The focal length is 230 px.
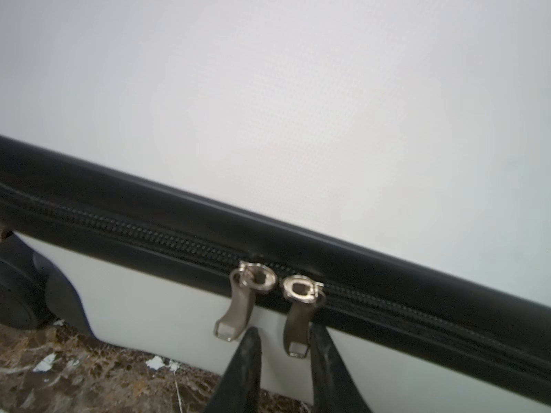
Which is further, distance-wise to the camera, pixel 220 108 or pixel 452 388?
pixel 452 388

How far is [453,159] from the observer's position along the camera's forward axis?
0.203ft

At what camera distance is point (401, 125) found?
62 mm

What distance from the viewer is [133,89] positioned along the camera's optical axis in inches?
2.76

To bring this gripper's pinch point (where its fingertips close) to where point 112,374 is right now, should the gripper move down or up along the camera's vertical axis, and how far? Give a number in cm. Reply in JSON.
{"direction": "down", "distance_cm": 5.0}

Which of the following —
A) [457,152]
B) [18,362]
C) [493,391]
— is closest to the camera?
[457,152]

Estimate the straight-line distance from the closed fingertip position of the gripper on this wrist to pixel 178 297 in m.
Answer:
0.048

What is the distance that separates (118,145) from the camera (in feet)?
0.248

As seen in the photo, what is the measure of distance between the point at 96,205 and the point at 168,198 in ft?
0.099

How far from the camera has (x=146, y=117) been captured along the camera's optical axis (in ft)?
0.236

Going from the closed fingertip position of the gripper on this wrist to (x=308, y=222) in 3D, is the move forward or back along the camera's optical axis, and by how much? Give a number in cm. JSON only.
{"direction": "back", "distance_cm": 2.3}

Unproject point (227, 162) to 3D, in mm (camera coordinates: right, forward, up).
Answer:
(-15, 72, 13)

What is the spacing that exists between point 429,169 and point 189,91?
2.83 inches

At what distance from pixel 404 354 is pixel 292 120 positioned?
87 mm

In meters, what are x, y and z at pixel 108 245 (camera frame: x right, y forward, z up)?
(-0.062, 0.090, -0.014)

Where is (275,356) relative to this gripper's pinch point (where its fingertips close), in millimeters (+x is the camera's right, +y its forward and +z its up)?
(-5, 4, -10)

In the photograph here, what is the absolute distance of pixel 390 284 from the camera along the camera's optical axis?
74 millimetres

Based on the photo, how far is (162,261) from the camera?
8.9 centimetres

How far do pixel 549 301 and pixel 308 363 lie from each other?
0.274ft

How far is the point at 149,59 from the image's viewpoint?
6.7 cm

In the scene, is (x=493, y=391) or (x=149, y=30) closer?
(x=149, y=30)

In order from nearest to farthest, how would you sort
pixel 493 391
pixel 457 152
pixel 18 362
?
1. pixel 457 152
2. pixel 493 391
3. pixel 18 362

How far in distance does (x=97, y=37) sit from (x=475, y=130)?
10.8 cm

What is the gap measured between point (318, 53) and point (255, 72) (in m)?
0.017

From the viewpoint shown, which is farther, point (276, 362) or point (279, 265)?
point (276, 362)

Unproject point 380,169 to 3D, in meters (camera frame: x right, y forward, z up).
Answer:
(0.030, 0.065, 0.010)

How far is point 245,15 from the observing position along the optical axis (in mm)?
61
